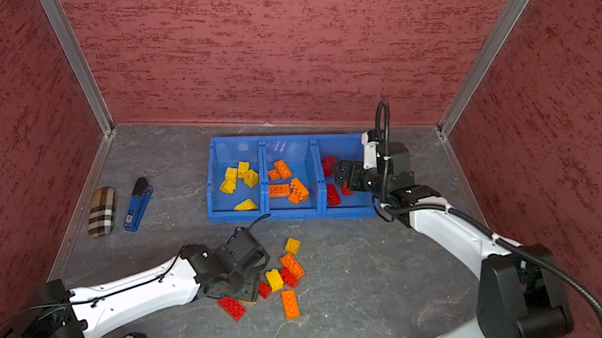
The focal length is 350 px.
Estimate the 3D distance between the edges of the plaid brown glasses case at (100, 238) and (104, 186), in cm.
16.2
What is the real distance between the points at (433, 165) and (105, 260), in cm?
101.7
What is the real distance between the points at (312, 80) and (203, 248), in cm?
69.8
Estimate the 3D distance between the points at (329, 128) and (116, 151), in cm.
72.9
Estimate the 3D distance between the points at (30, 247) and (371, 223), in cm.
88.9
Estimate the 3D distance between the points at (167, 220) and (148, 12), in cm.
57.2
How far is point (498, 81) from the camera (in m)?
1.010
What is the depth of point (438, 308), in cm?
86.0
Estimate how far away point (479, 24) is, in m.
0.979
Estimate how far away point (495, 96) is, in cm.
102.0
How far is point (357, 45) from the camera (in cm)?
101.6
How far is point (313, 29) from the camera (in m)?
0.977
